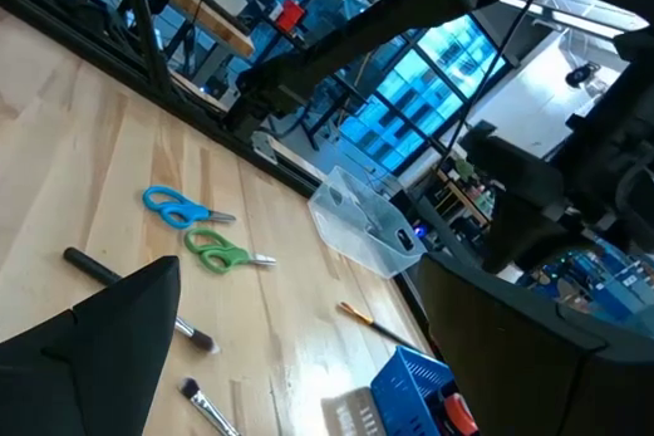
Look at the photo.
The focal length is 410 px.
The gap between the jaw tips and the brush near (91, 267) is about 0.238 m.
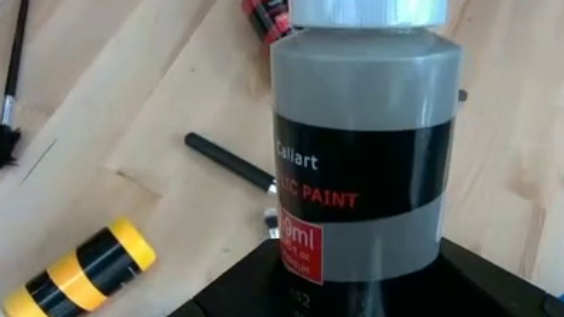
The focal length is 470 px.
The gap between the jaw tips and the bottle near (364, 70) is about 0.053 m.
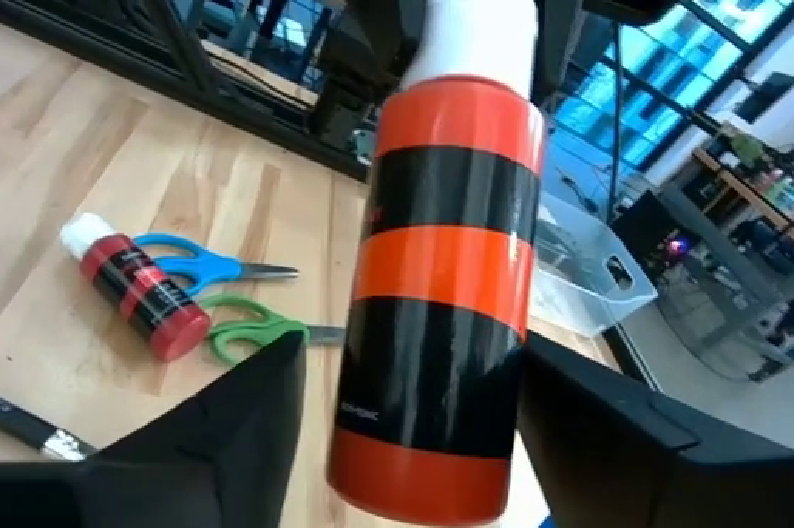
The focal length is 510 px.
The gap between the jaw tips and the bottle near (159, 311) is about 0.203 m.
